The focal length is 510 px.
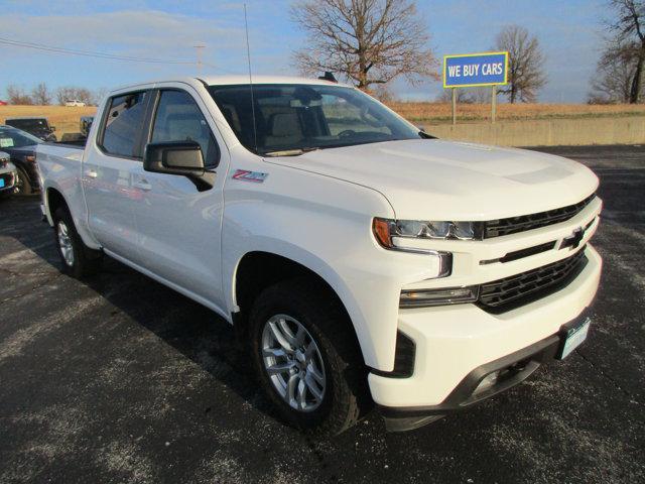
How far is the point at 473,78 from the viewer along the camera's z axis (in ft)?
76.9

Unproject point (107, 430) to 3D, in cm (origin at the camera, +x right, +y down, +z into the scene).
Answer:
(-119, 104, 281)

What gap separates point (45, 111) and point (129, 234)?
5643 cm

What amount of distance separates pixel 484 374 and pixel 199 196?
1842 millimetres

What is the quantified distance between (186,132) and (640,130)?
24066 mm

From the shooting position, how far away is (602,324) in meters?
3.80

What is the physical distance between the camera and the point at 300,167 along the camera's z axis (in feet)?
8.13

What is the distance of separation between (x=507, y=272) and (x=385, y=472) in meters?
1.09

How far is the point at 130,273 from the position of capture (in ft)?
18.4

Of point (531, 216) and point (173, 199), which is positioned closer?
point (531, 216)

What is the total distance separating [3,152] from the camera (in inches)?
422

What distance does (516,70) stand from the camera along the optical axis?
6738 centimetres

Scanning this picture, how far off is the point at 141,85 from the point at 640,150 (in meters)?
18.9

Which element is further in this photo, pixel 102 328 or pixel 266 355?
pixel 102 328

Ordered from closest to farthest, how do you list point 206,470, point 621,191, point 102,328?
point 206,470, point 102,328, point 621,191

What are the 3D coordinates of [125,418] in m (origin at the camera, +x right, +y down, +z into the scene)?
(-1.12, 1.01, 2.90)

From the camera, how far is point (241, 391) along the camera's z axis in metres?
3.12

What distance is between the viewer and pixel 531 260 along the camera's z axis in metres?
2.22

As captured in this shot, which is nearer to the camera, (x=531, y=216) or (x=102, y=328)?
(x=531, y=216)

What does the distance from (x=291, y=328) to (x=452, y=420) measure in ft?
3.33

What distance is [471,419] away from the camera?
9.02 ft

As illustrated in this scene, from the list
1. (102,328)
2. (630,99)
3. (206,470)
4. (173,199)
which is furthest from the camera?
(630,99)

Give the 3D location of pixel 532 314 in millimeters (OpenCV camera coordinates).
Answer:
(903, 310, 2186)
